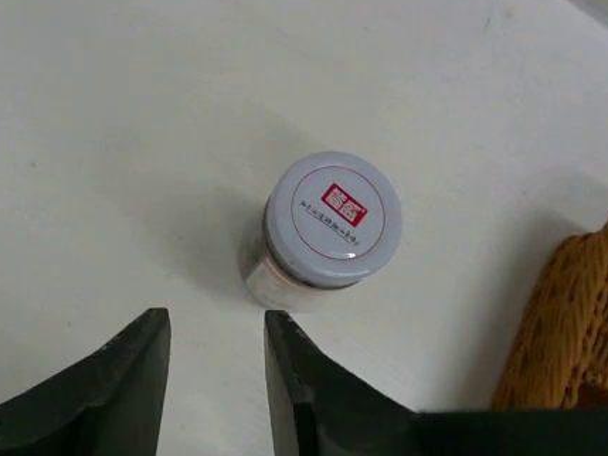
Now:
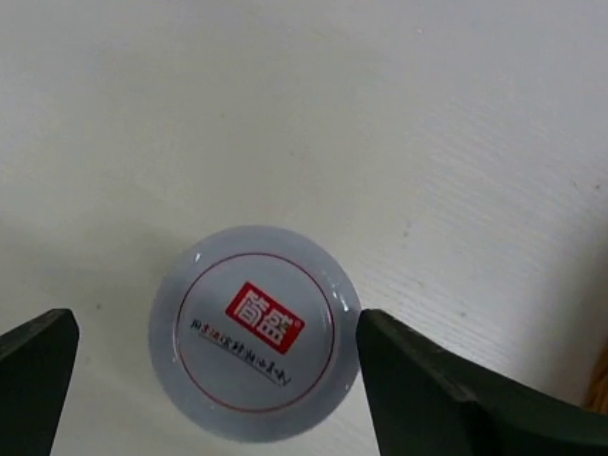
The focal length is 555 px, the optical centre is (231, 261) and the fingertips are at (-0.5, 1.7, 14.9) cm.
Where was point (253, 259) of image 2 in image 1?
[338, 170]
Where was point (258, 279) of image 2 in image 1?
[341, 182]
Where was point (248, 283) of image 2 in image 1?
[335, 184]
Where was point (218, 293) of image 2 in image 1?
[317, 187]
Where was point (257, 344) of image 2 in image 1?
[339, 220]
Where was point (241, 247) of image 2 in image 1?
[330, 162]
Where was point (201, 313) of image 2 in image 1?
[306, 198]
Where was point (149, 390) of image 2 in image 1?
[217, 300]
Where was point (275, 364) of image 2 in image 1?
[350, 232]
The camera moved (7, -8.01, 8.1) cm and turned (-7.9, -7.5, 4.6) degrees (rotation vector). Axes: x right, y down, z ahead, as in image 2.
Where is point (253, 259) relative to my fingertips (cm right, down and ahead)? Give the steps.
In image 1: (338, 170)
Lens distortion: small
With the camera's turn undone = (338, 170) rotated by (7.9, 7.5, -4.6) degrees = (409, 72)
Disparity in y = 72 − 259 = -187 px
Pixels from centre = 72 − 261 = -189 px
Depth = (focal length × move down − pixels from centre × move ahead) ÷ disparity = (555 × (-8.01) − (-189) × 8.1) ÷ (-187) = (-4445.55 − (-1530.9)) ÷ (-187) = -2914.65 ÷ (-187) = 15.6 cm
Right of the camera = (x − centre x) × depth ÷ focal length = (253 − 231) × 15.6 ÷ 555 = 0.6 cm
Down from the camera = (y − centre y) × depth ÷ focal length = (259 − 261) × 15.6 ÷ 555 = -0.1 cm
Offset = (right, down, depth) − fingertips = (0.6, -0.1, 15.6) − (-0.5, 1.7, 14.9) = (1.1, -1.8, 0.7) cm
Would the fingertips close on that exact spot? no
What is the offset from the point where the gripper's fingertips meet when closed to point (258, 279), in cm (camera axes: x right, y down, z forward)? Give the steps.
In image 1: (341, 182)
Lens distortion: small
With the camera's turn undone = (341, 182) rotated by (7.9, 7.5, -4.6) degrees = (413, 85)
Disparity in y = 85 − 279 = -194 px
Pixels from centre = 85 − 261 = -176 px
Depth = (focal length × move down − pixels from centre × move ahead) ÷ disparity = (555 × (-8.01) − (-176) × 8.1) ÷ (-194) = (-4445.55 − (-1425.6)) ÷ (-194) = -3019.95 ÷ (-194) = 15.6 cm
Right of the camera = (x − centre x) × depth ÷ focal length = (258 − 231) × 15.6 ÷ 555 = 0.8 cm
Down from the camera = (y − centre y) × depth ÷ focal length = (279 − 261) × 15.6 ÷ 555 = 0.5 cm
Offset = (right, down, depth) − fingertips = (0.8, 0.5, 15.6) − (-0.5, 1.7, 14.9) = (1.3, -1.2, 0.7) cm
Would the fingertips close on that exact spot? maybe
